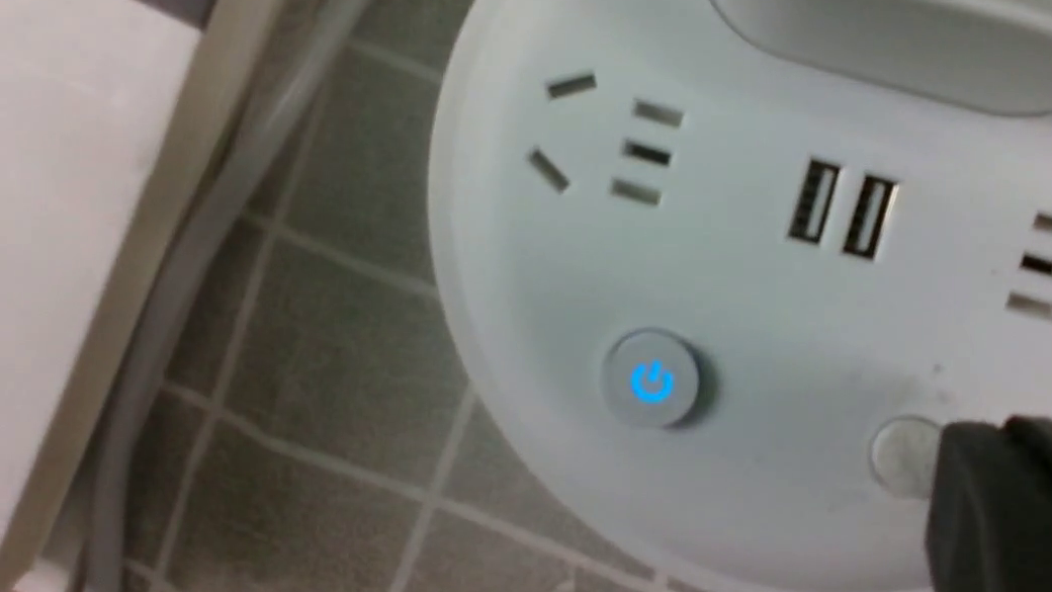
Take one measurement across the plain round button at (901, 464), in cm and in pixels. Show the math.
True size ≈ 1.4 cm
Edges: (896, 497), (910, 416)
Size in the image = √((910 − 896)² + (497 − 416)²) = 82 px
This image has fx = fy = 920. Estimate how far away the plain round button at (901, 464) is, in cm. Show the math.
Depth = focal length × true size / size in the image = 920 × 1.4 / 82 = 15.7 cm
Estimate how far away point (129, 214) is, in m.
0.156
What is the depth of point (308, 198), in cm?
18.4
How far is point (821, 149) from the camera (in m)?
0.150
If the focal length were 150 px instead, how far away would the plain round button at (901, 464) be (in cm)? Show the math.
Depth = focal length × true size / size in the image = 150 × 1.4 / 82 = 2.6 cm
